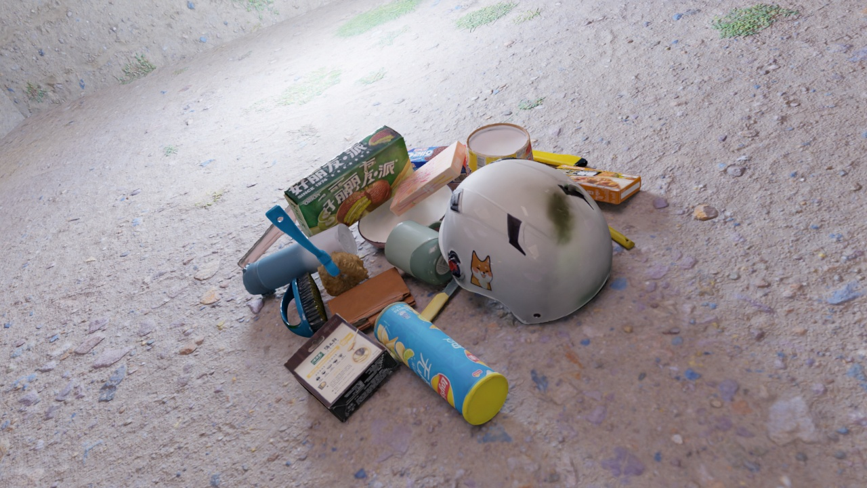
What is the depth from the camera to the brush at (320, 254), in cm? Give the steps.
Edge pixels: (277, 205), (356, 284)
True size across the line of sight ≈ 17.8 cm
Apparent size = √((356 - 277)² + (284 - 205)²) = 112 px
Focal length ≈ 620 px
Depth = focal length · true size / apparent size = 620 · 17.8 / 112 = 98.5 cm
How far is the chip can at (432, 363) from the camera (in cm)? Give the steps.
Edge pixels: (383, 309), (499, 412)
True size across the line of sight ≈ 20.8 cm
Apparent size = √((499 - 383)² + (412 - 309)²) = 155 px
Depth = focal length · true size / apparent size = 620 · 20.8 / 155 = 83.2 cm
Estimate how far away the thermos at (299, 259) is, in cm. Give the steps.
Edge pixels: (243, 285), (353, 235)
True size across the line of sight ≈ 21.7 cm
Apparent size = √((353 - 243)² + (285 - 235)²) = 121 px
Depth = focal length · true size / apparent size = 620 · 21.7 / 121 = 111.2 cm
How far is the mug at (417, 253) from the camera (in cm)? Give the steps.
Edge pixels: (385, 242), (451, 277)
True size across the line of sight ≈ 12.3 cm
Apparent size = √((451 - 385)² + (277 - 242)²) = 75 px
Depth = focal length · true size / apparent size = 620 · 12.3 / 75 = 101.7 cm
